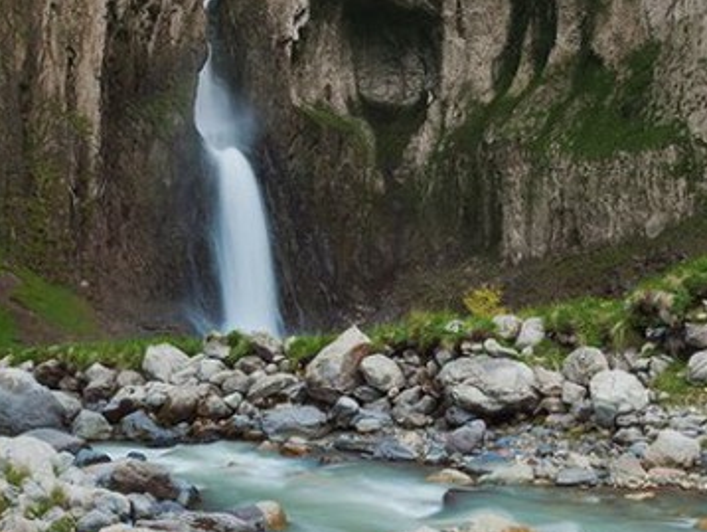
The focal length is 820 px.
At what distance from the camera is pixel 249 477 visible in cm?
1249

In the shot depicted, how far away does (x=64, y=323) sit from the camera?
37164 mm

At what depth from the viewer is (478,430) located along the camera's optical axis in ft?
44.2

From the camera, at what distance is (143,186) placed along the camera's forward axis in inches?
1824

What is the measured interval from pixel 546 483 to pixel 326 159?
4640 centimetres

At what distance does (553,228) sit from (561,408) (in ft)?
122

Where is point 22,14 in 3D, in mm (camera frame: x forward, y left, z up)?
(41061, 15244, 11544)

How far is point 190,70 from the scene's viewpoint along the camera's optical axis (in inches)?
2037

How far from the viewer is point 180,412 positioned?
54.7 ft

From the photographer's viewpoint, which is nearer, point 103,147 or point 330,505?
point 330,505

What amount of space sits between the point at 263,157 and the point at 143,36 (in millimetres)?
10240

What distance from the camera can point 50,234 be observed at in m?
41.1

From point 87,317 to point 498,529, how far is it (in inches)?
1336

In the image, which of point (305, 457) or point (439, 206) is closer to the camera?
point (305, 457)

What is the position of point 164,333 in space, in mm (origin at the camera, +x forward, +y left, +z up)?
(40725, 9006, -3357)

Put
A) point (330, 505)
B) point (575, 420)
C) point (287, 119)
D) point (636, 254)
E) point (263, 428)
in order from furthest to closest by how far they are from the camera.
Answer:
1. point (287, 119)
2. point (636, 254)
3. point (263, 428)
4. point (575, 420)
5. point (330, 505)

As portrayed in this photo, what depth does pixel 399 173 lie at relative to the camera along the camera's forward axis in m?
59.2

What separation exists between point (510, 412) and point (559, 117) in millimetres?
40749

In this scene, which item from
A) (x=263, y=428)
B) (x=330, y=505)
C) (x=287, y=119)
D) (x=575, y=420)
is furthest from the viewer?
(x=287, y=119)

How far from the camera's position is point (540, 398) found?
45.7ft

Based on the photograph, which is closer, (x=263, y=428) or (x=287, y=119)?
(x=263, y=428)

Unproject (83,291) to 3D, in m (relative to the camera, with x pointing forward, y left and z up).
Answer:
(41.08, 12.86, -1.36)

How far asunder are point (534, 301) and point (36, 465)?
38842 millimetres
